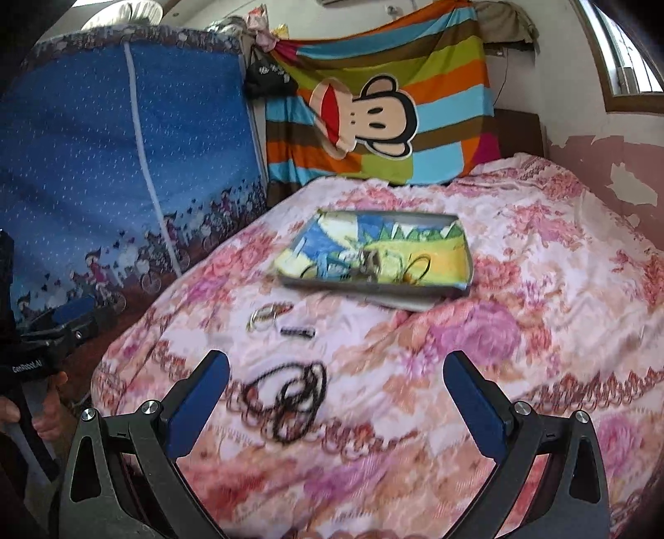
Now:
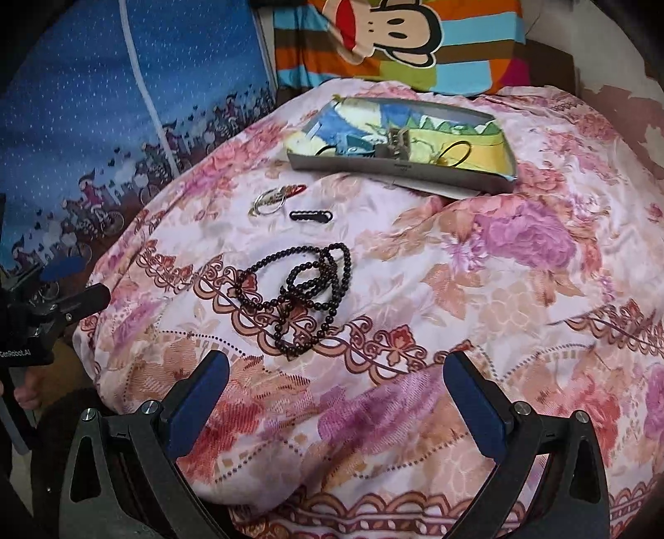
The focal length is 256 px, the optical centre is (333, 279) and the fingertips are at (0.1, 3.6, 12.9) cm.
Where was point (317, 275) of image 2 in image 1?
[302, 387]
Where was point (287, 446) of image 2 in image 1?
[283, 499]
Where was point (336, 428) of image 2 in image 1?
[316, 489]
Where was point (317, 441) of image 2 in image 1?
[303, 497]
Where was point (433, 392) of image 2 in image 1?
[382, 468]
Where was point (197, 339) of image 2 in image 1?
[216, 431]
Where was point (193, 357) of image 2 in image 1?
[215, 443]
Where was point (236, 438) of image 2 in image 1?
[249, 494]
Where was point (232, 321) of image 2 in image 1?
[241, 419]
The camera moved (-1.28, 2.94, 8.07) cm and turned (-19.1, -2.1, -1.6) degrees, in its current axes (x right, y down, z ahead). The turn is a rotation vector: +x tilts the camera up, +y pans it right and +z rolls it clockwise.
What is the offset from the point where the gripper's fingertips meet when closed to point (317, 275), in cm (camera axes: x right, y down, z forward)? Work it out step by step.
Match in image 1: (302, 387)
Lens distortion: too large to triangulate
Depth ≈ 21.1 cm
Right of the camera = (x - centre x) · depth / focal length = (317 - 333) · 21.1 / 256 = -1.3 cm
Down from the camera = (y - centre y) · depth / focal length = (275 - 279) · 21.1 / 256 = -0.3 cm
Offset = (right, down, depth) - fingertips = (-1.3, -0.3, 21.1) - (0.1, 3.6, 12.9) = (-1.4, -3.9, 8.2) cm
Between the fingers? no
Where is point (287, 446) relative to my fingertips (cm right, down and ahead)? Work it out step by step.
Match in image 1: (283, 499)
Lens distortion: too large to triangulate
Depth ≈ 11.0 cm
Right of the camera ≈ -2.4 cm
Down from the camera ≈ 8.6 cm
Offset = (right, down, depth) - fingertips = (-2.4, 8.6, 11.0) - (0.1, 3.6, 12.9) = (-2.5, 5.0, -1.9) cm
Between the fingers? no
